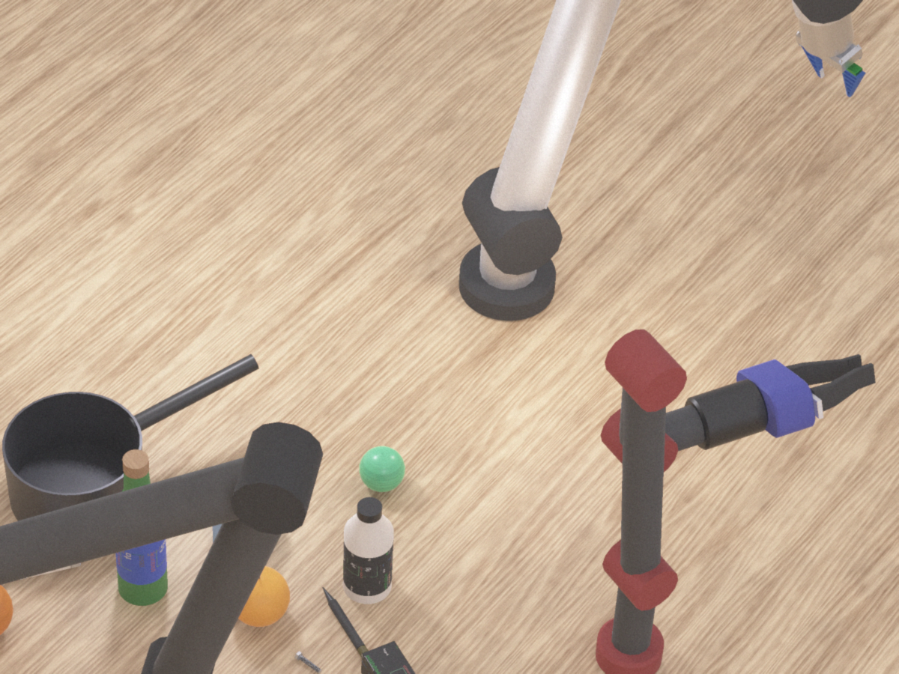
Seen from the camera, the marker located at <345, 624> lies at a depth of 3.44 meters.
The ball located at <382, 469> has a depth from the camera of 3.56 meters.
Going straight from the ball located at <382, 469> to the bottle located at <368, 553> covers 0.18 meters.
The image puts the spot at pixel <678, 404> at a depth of 3.72 meters.
